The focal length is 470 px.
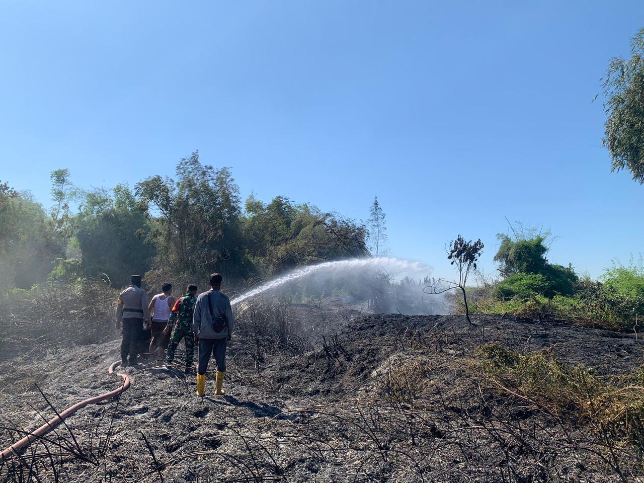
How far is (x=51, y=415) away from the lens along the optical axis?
5.81m

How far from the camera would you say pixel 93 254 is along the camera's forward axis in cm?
3416

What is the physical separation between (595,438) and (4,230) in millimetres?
30462

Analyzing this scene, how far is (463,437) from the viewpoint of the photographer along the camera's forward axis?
179 inches

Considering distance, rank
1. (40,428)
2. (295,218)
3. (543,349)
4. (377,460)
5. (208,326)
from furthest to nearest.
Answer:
(295,218) > (543,349) > (208,326) > (40,428) > (377,460)

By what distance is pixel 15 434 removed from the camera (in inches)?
201

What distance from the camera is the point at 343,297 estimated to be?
22547 mm

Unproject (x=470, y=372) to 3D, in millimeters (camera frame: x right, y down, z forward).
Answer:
(2012, 1773, 6320)

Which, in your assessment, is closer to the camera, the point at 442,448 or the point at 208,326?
the point at 442,448

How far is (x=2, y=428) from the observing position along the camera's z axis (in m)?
4.38

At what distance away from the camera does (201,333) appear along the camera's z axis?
257 inches

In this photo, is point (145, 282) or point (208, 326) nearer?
point (208, 326)

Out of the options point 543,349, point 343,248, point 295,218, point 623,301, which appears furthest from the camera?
point 295,218

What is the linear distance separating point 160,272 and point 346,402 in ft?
55.7

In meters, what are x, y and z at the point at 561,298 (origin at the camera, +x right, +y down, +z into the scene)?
(7.67, 1.81, 14.92)

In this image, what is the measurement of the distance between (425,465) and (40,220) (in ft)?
155

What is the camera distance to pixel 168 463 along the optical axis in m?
4.11

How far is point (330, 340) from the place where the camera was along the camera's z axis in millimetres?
10516

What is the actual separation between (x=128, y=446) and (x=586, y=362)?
6664mm

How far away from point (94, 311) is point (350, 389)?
1040 centimetres

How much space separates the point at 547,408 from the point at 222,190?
19574mm

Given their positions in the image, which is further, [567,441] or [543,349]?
[543,349]

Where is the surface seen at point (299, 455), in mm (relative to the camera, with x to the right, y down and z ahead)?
(-210, 1955, 4262)
